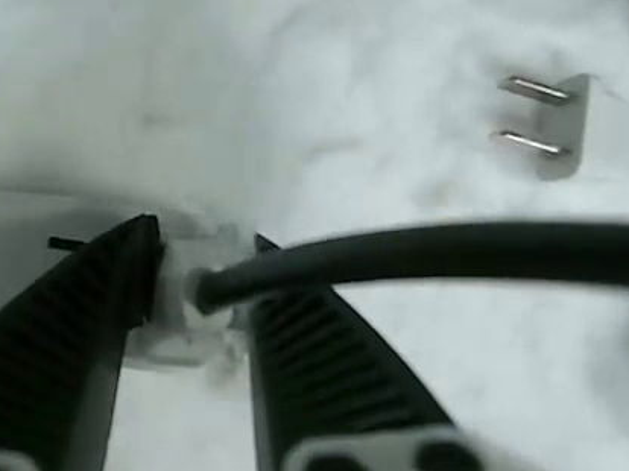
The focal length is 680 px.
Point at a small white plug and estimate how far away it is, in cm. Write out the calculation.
Position in the image: (591, 134)
Endpoints: (592, 178), (596, 79)
Size in pixels = sqrt((596 - 592)**2 + (178 - 79)**2) = 99 px
Real size ~ 2.1 cm
Depth = focal length * real size / size in pixels = 680 * 2.1 / 99 = 14.4 cm
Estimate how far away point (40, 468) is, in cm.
7.8
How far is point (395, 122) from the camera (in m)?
0.14
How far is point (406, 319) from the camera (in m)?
0.14
